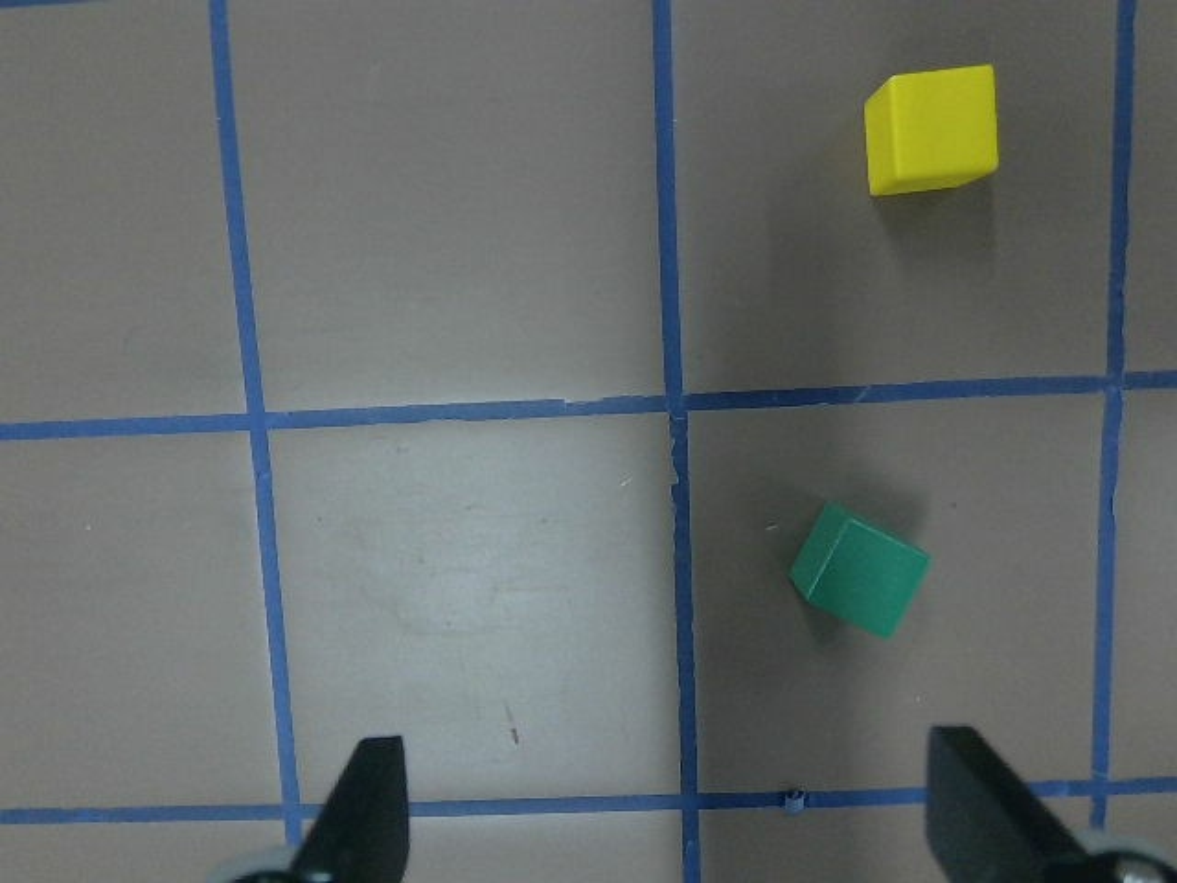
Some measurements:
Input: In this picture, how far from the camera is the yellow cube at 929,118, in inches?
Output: 16.2 inches
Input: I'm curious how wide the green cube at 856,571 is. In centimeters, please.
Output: 6.1 centimeters
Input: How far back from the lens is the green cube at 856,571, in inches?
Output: 17.3 inches
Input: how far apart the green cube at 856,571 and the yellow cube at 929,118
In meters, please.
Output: 0.225 meters
